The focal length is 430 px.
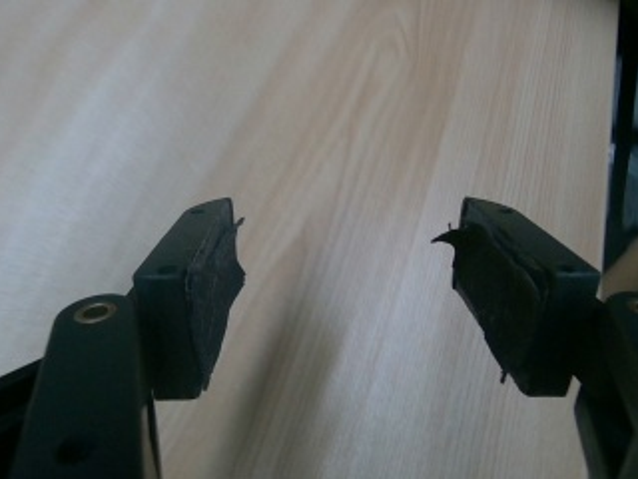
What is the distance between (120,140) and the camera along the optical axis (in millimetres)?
141

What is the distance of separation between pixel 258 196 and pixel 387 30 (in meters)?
0.100

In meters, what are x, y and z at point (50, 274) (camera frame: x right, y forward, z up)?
(-0.076, 0.122, -0.010)

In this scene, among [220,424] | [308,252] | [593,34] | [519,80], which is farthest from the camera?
[593,34]

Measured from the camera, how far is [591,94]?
20.6 centimetres

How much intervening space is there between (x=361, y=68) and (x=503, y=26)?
8.5 cm

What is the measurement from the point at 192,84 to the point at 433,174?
3.75 inches

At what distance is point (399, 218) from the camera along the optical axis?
0.155 metres

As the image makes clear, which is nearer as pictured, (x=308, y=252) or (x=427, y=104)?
(x=308, y=252)

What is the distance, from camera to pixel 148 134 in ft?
0.472

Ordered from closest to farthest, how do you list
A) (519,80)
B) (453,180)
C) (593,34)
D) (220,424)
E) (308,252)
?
(220,424)
(308,252)
(453,180)
(519,80)
(593,34)

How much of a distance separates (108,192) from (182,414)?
0.231 ft

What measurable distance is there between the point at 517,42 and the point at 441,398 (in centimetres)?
16.9

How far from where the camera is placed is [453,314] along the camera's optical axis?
5.83 inches

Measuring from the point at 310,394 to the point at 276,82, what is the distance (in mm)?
112

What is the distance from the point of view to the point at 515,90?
19.3 cm

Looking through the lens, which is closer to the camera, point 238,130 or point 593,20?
point 238,130

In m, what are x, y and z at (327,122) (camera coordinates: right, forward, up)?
(0.003, 0.162, 0.044)

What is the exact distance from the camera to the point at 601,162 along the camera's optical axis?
191mm

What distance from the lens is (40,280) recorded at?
0.121m

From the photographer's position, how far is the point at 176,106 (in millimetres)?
150

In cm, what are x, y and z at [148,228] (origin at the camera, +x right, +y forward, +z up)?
(-5.2, 13.2, 0.3)

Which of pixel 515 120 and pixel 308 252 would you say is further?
pixel 515 120
